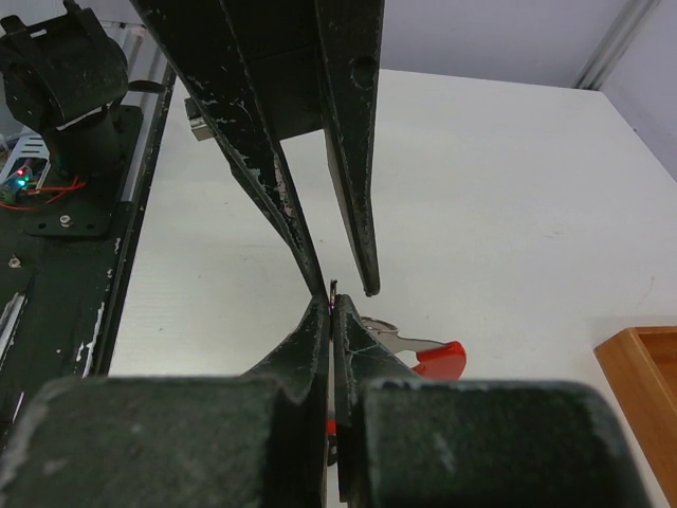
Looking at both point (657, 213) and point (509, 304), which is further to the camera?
point (657, 213)

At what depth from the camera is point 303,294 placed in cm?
37.8

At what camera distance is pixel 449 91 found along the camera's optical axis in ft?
2.075

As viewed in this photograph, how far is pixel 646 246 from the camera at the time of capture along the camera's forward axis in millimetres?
492

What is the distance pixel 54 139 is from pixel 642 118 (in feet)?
2.646

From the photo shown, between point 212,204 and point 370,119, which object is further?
point 212,204

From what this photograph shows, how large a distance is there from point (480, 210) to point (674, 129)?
0.377 m

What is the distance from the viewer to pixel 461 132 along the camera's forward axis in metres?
0.572

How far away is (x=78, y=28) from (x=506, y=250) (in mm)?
442

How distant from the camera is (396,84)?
24.46 inches

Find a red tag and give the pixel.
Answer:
(439, 361)

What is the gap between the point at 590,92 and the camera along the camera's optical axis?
70.5 cm

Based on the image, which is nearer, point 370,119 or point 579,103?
point 370,119

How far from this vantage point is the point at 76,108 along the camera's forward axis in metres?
0.330

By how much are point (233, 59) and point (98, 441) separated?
0.341 ft

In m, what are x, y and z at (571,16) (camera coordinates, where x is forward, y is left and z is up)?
(0.662, -0.378, 0.387)

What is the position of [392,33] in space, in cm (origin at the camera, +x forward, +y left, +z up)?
(64.6, -8.6, 35.0)

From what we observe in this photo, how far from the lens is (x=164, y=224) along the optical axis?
1.320 feet
